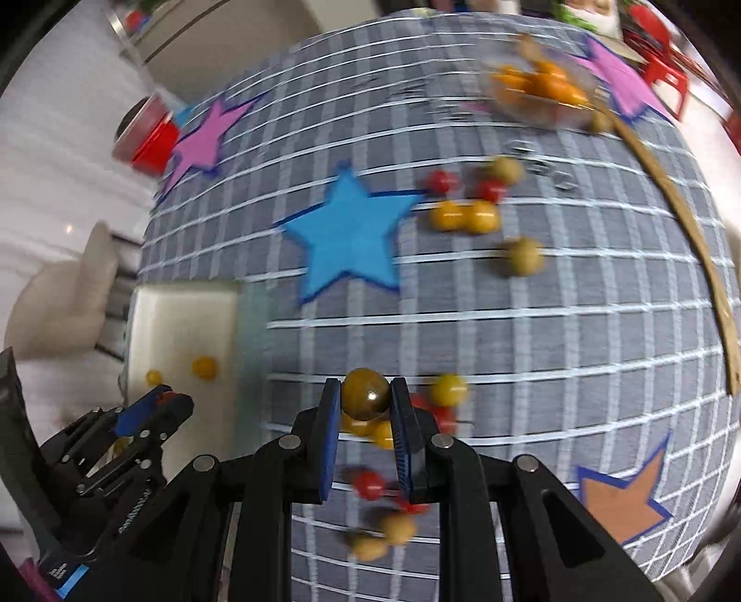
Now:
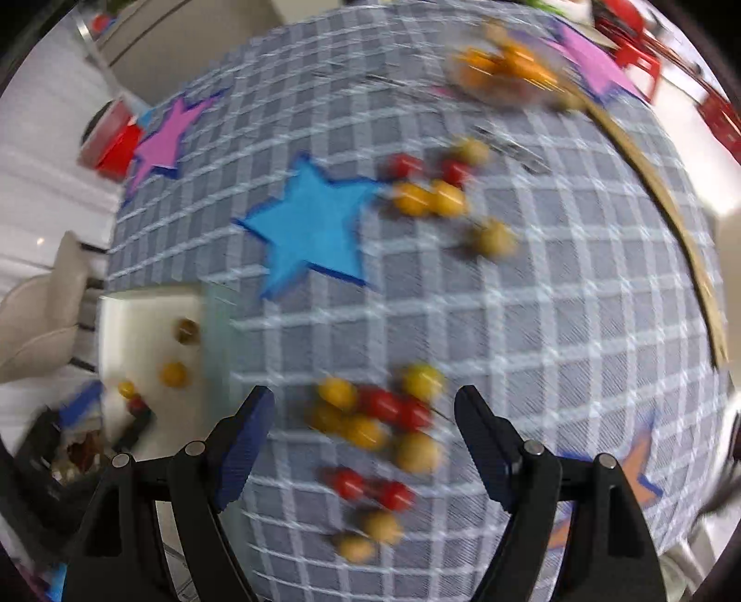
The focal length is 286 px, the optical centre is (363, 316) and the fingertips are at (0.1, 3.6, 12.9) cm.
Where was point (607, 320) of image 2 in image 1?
[627, 337]
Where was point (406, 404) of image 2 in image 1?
[433, 411]
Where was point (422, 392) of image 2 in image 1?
[449, 401]
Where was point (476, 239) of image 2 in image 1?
[507, 256]
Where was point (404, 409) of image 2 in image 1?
[430, 416]
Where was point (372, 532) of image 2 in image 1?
[387, 533]
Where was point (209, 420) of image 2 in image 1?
[239, 414]
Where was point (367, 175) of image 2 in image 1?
[406, 188]
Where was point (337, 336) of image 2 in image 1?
[371, 343]
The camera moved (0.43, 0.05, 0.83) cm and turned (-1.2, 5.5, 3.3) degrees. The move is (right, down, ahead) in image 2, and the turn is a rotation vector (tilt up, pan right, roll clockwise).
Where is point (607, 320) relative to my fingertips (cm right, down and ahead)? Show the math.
Same point in image 1: (627, 337)
Lens distortion: too large to triangulate
Depth by eye ≈ 14.9 cm
Right of the camera ≈ 17.5 cm
Down from the camera ≈ 0.3 cm
From the fingertips = (right, down, depth) − fingertips = (17.5, 0.3, 14.9) − (0.1, 3.6, 12.9) = (17.4, -3.3, 2.0) cm
Would the fingertips close on that exact spot? no
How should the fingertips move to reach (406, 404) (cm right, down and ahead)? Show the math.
Same point in image 1: (433, 411)
Lens distortion: small
With the camera's turn undone = (433, 411) rotated by (1.2, -5.5, -3.3) degrees = (409, 399)
Shift in y = 399 − 404 = -5 px, too small to triangulate
Depth by eye ≈ 16.3 cm
Right of the camera ≈ 2.6 cm
Down from the camera ≈ 5.2 cm
From the fingertips = (right, down, depth) − fingertips = (2.6, 5.2, 16.3) − (0.1, 3.6, 12.9) = (2.5, 1.6, 3.4) cm
Would the fingertips close on that exact spot? no
